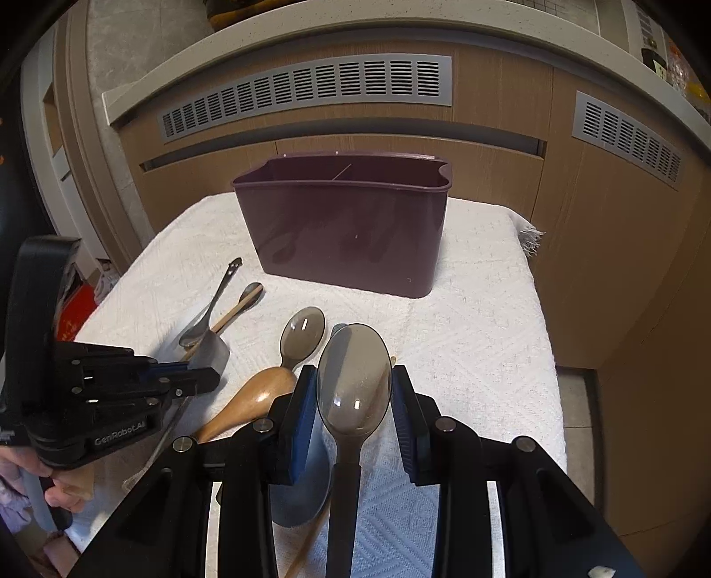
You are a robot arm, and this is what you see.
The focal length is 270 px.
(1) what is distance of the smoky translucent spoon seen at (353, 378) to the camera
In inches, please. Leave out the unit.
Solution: 4.6
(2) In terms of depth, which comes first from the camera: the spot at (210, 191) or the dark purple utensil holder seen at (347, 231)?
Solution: dark purple utensil holder seen at (347, 231)
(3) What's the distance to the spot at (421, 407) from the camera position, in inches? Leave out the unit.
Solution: 3.5
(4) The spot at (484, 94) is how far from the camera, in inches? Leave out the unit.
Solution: 10.4
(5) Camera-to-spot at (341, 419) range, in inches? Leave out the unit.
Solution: 4.3
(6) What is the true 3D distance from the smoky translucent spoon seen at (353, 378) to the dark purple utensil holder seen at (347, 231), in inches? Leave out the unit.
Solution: 5.0
